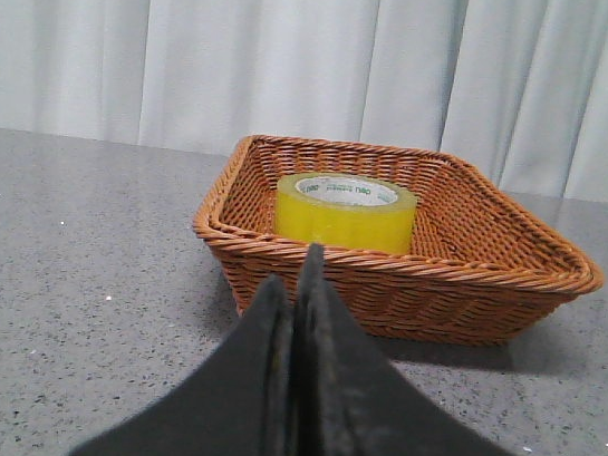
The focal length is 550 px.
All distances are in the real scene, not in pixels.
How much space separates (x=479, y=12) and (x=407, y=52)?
102mm

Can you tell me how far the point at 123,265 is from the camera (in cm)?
40.6

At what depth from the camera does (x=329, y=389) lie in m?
0.079

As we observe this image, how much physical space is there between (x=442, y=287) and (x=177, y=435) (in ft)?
0.850

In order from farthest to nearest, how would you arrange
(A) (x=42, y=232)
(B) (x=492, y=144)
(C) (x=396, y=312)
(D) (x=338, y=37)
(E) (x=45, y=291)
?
(B) (x=492, y=144) → (D) (x=338, y=37) → (A) (x=42, y=232) → (E) (x=45, y=291) → (C) (x=396, y=312)

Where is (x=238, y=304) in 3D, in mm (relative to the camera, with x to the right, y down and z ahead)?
(-41, 48, 342)

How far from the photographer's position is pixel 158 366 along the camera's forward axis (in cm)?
29.6

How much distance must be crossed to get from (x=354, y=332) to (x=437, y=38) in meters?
0.712

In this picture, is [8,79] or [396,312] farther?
[8,79]

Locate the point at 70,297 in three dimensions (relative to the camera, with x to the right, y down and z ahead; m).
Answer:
(-0.149, 0.044, 0.354)

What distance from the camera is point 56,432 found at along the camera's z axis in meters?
0.243

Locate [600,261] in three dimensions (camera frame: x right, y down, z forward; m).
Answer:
(0.291, 0.032, 0.545)

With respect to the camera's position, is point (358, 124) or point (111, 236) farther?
point (358, 124)

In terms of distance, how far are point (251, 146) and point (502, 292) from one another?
0.332 m

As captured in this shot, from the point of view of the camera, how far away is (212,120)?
0.781 m

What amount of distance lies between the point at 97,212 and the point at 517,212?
36.6 centimetres

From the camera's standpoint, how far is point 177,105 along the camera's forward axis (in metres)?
0.771

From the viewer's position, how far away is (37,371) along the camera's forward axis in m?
0.280

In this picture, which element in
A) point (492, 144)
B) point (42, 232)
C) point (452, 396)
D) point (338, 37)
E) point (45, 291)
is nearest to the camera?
point (452, 396)

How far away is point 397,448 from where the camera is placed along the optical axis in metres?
0.063

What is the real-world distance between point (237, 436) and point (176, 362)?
0.819 feet

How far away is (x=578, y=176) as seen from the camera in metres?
0.791

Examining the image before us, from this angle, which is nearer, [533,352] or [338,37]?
[533,352]
